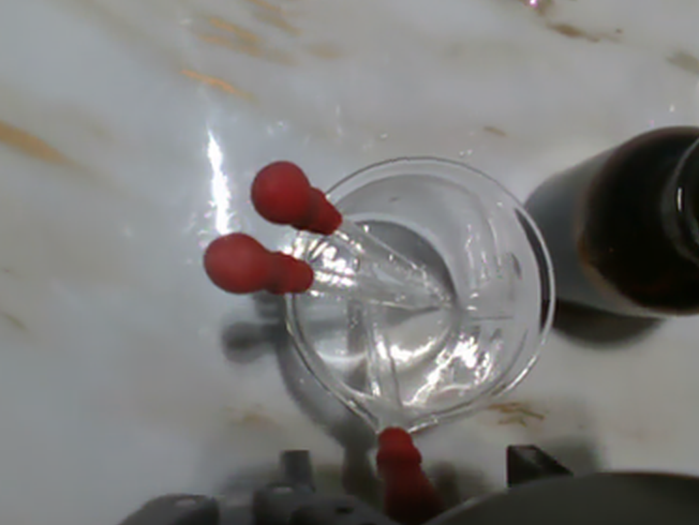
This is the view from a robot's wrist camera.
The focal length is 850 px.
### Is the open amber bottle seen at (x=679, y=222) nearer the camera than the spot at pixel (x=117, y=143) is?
yes

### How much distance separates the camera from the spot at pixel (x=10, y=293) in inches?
~12 in

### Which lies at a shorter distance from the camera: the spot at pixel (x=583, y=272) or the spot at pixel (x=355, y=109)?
the spot at pixel (x=583, y=272)

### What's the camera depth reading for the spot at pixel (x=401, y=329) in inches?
~12 in

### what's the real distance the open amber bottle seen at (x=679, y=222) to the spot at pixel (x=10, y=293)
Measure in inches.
~9 in

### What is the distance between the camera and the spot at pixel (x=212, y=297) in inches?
~12 in

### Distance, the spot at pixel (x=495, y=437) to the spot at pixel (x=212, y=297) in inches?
~5 in

